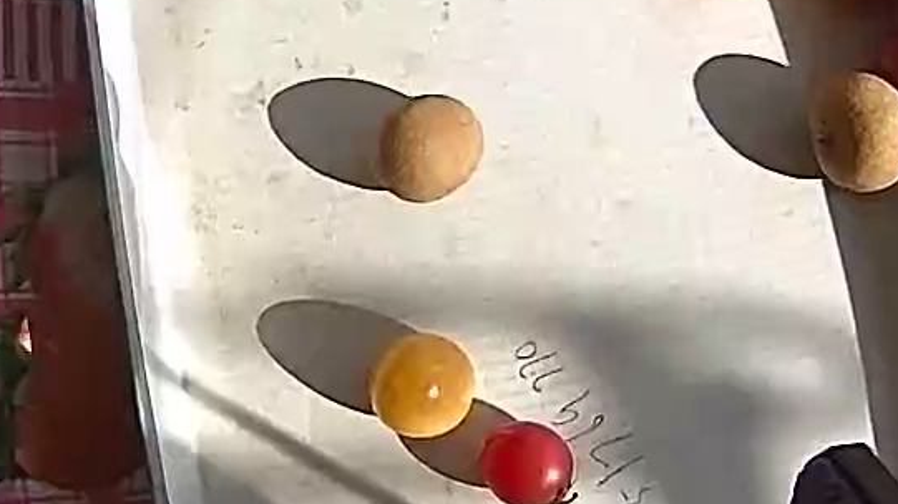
In image terms, the vertical direction the white tray at <641, 274> must move to reach the red cherry tomato at <520, 460> is down.
If the kiwi at <429, 146> were picked up and set down at the white tray at <641, 274>, it would have traveled across the image to the right.
Vertical direction in the photo, the kiwi at <429, 146> to the white tray at <641, 274>: down.
